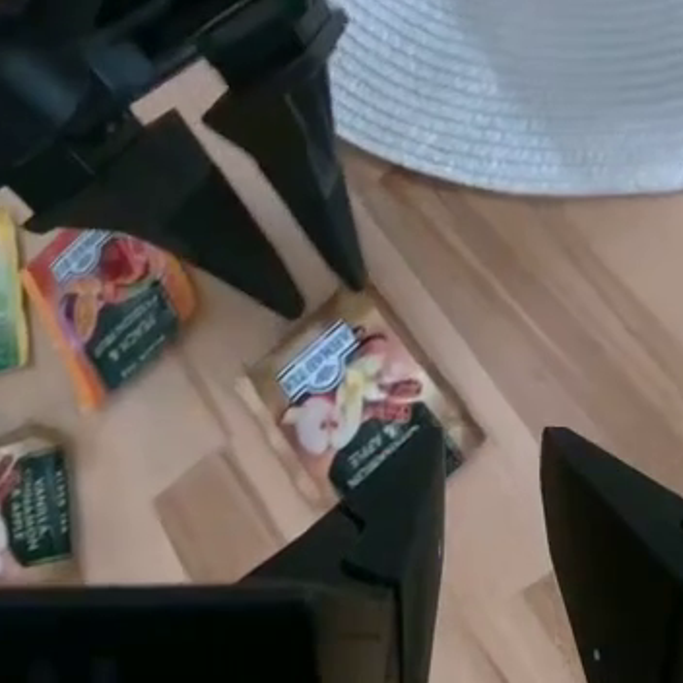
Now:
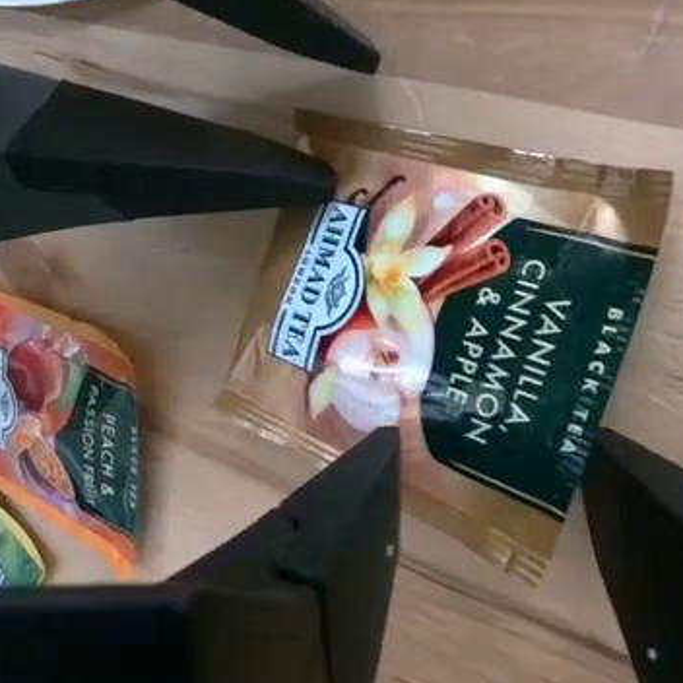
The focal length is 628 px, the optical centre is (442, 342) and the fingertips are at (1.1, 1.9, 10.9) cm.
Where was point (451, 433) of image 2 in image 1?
[339, 473]
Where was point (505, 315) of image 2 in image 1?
[391, 442]
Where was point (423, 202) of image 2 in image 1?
[389, 362]
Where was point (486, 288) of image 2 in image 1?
[391, 425]
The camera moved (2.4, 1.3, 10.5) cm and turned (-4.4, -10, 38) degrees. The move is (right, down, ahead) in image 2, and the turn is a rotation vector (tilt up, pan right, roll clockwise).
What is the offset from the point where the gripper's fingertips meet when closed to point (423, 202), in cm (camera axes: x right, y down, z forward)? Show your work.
In image 1: (389, 362)
Lens distortion: small
With the camera's turn undone = (389, 362) rotated by (4.4, 10, -38) degrees = (499, 310)
Shift in y = 310 - 202 = 108 px
Pixels from centre = 310 - 342 = -32 px
Depth = (focal length * move down - pixels from centre * move ahead) / shift = (628 * 1.3 - (-32) * 10.5) / 108 = (816.4 - (-336)) / 108 = 1152.4 / 108 = 10.7 cm
Right of the camera = (x - centre x) * depth / focal length = (423 - 442) * 10.7 / 628 = -0.3 cm
Down from the camera = (y - centre y) * depth / focal length = (202 - 342) * 10.7 / 628 = -2.4 cm
Offset = (right, down, depth) - fingertips = (-0.3, -2.4, 10.7) - (1.1, 1.9, 10.9) = (-1.4, -4.3, -0.2) cm
Would the fingertips close on that exact spot? no
